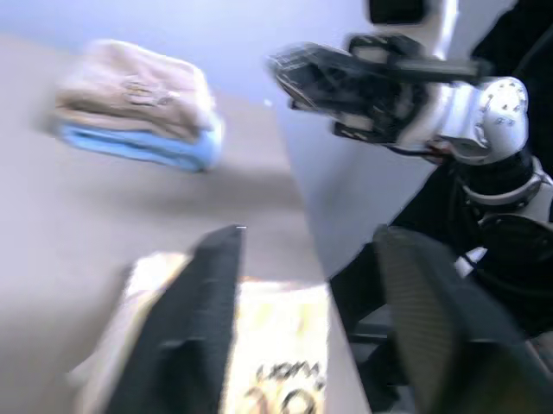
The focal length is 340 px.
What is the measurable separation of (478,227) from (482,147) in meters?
0.115

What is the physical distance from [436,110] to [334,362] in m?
0.195

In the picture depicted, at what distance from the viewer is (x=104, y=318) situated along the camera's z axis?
228mm

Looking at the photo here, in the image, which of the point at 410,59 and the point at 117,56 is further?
the point at 117,56

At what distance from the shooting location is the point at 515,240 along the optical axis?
0.312 meters

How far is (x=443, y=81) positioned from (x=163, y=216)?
260 millimetres

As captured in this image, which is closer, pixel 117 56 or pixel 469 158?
pixel 469 158

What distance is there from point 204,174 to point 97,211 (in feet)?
0.458

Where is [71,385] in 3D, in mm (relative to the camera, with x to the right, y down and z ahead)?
(-117, 100, 191)

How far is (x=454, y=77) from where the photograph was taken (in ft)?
0.591

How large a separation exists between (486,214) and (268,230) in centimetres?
21.7

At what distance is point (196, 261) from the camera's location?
0.269ft

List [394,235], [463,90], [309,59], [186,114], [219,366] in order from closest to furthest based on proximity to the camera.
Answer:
1. [219,366]
2. [394,235]
3. [309,59]
4. [463,90]
5. [186,114]

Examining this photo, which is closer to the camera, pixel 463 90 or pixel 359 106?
pixel 359 106

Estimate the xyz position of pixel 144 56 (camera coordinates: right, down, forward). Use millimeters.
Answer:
(-159, -184, 407)

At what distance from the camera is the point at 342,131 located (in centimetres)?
22.6

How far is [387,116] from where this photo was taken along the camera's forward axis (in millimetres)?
207

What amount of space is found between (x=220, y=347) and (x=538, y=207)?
1.082 ft

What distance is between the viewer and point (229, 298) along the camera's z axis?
8.0 centimetres

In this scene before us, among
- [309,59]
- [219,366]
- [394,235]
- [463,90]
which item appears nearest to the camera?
[219,366]

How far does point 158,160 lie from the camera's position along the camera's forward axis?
0.400 meters

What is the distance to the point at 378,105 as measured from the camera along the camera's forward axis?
200mm

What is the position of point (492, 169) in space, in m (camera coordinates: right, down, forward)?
(0.186, -0.034, 0.291)
